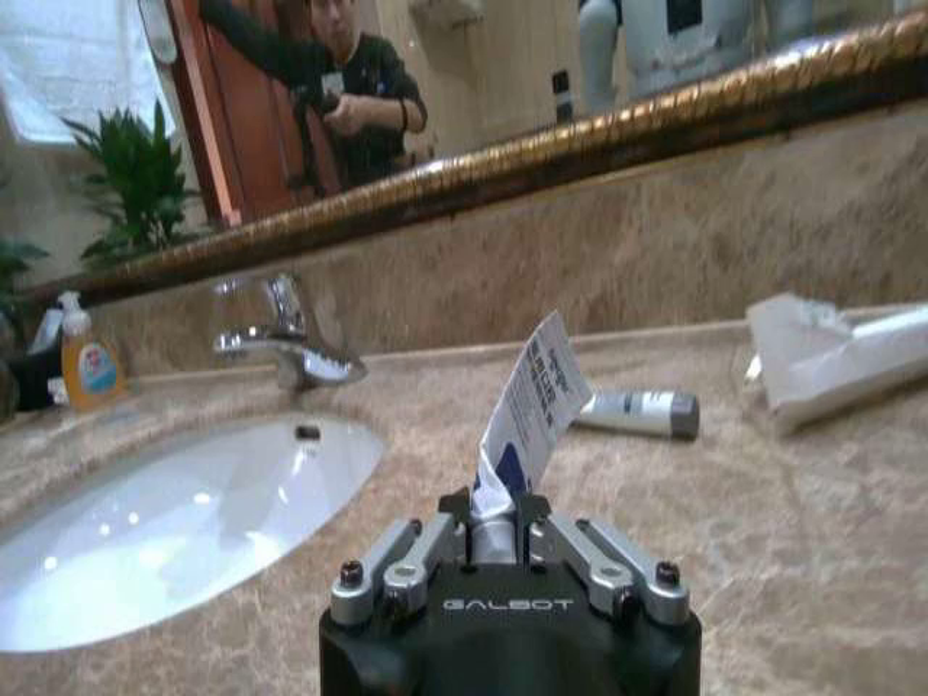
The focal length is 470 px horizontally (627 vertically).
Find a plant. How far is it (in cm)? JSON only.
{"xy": [139, 195], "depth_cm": 109.8}
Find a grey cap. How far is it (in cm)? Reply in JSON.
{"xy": [685, 409], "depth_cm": 31.4}
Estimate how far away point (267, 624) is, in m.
0.259
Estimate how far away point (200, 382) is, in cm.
81.3
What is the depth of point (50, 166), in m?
1.242
